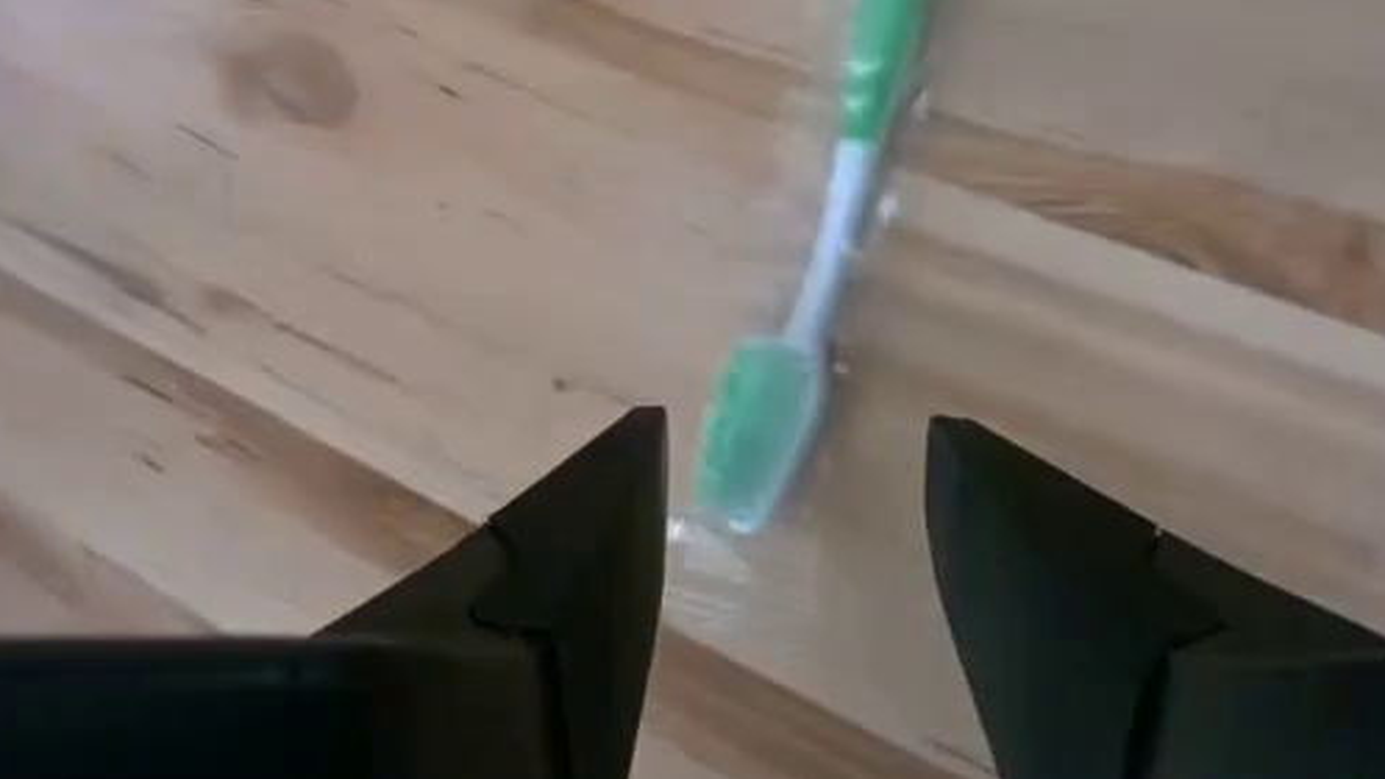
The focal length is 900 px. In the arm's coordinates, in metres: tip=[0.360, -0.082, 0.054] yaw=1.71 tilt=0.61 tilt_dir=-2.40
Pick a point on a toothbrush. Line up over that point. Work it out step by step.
Toothbrush: at (763, 424)
Going straight down, the gripper lands at: (894, 452)
Offset right in the picture ≈ -0.021 m
Offset up in the picture ≈ 0.004 m
Picture right, in the arm's axes = (cos(yaw), sin(yaw)) = (cos(1.71), sin(1.71)) = (-0.139, 0.990)
Picture up, in the arm's axes = (-sin(yaw), cos(yaw)) = (-0.990, -0.139)
Move = offset right · picture right + offset up · picture up = -0.021 · (-0.139, 0.990) + 0.004 · (-0.990, -0.139) = (-0.001, -0.021) m
Goal = tip + move = (0.360, -0.082) + (-0.001, -0.021) = (0.359, -0.103) m
Length of the move = √((-0.001)² + (-0.021)²) = 0.021 m
Lined up to begin with (within 0.02 m)? 0.021 ≥ 0.02, so no
